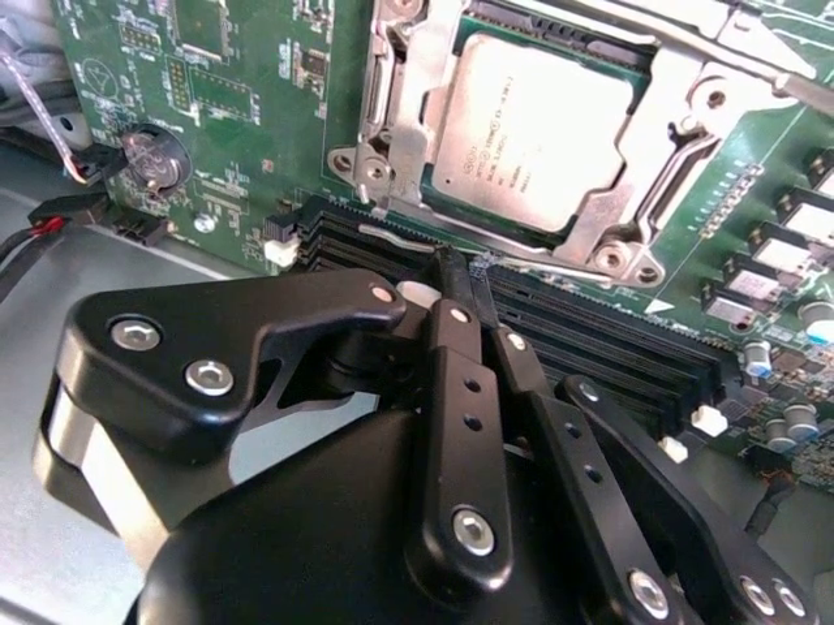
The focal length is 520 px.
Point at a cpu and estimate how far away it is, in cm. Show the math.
Location: (534, 130)
Endpoints: (449, 109), (621, 166)
Apparent span = √((621 − 449)² + (166 − 109)²) = 181 px
Actual span ≈ 4.3 cm
Distance = focal length × actual span ÷ apparent span = 520 × 4.3 ÷ 181 = 12.4 cm
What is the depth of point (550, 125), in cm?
11.9
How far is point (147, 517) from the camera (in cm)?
6.3
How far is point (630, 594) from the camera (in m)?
0.06
